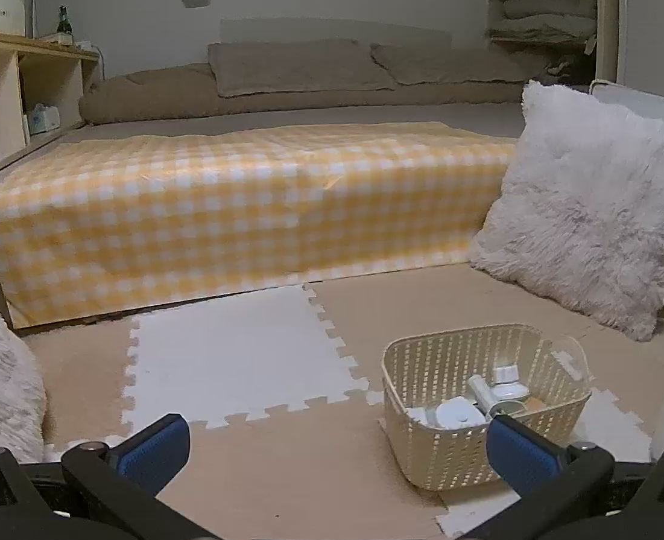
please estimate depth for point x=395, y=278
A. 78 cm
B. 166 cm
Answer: A
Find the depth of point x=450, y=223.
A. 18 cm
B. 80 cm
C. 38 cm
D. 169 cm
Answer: B
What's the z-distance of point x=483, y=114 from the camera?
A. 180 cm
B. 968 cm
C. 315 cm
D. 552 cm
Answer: A
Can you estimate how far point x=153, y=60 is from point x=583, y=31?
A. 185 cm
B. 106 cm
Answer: A
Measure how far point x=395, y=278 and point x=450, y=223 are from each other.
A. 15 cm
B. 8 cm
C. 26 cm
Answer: A
